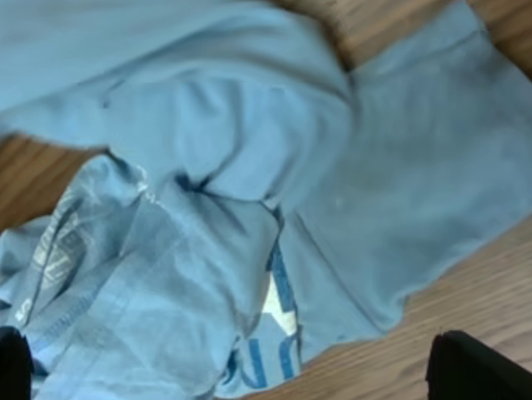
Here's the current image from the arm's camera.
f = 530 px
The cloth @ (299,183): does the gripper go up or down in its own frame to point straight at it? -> Down.
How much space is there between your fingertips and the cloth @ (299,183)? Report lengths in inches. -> Roughly 6.4 in.
